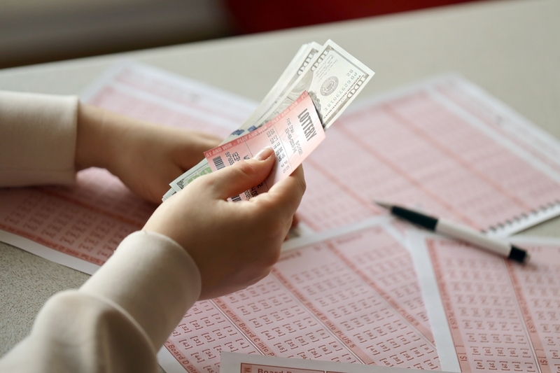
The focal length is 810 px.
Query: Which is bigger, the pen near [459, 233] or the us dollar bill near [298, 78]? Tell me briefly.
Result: The us dollar bill is the larger one.
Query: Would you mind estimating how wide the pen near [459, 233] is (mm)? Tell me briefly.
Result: Somewhere near 11 millimeters.
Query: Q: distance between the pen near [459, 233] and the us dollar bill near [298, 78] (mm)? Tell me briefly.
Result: Best guess: 181 millimeters.
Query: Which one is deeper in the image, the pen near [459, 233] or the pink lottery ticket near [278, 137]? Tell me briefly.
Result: The pen.
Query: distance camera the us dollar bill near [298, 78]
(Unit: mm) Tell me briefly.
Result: The camera is 549 millimeters from the us dollar bill near [298, 78].
